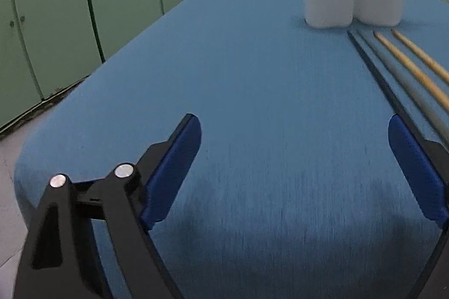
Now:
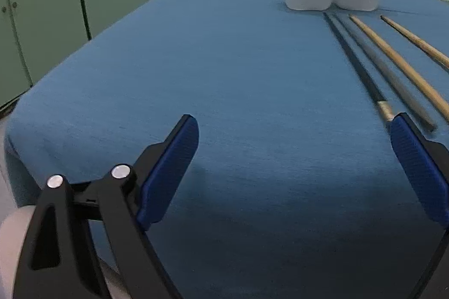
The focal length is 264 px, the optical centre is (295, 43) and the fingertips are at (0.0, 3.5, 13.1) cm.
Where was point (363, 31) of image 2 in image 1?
[391, 51]
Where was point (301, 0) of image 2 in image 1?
[321, 16]
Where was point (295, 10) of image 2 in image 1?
[316, 28]
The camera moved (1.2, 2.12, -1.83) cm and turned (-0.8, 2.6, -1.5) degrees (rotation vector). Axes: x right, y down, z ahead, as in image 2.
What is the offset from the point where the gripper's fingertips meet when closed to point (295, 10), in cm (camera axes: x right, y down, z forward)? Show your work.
In image 1: (316, 28)
Lens distortion: small
With the camera's turn undone = (316, 28) rotated by (0.8, -2.6, 1.5) degrees = (304, 25)
Shift in y = 25 - 10 = 15 px
Pixels from centre = 25 - 43 = -18 px
Depth = (focal length · move down - pixels from centre · move ahead) / shift = (264 · 2.12 - (-18) · (-1.83)) / 15 = (559.68 - 32.94) / 15 = 526.74 / 15 = 35.1 cm
Right of the camera ≈ 0.1 cm
Down from the camera ≈ -4.5 cm
Offset = (right, down, depth) - fingertips = (0.1, -4.5, 35.1) - (0.0, 3.5, 13.1) = (0.1, -8.0, 22.0) cm
If I closed now, would that point be between the fingertips? no
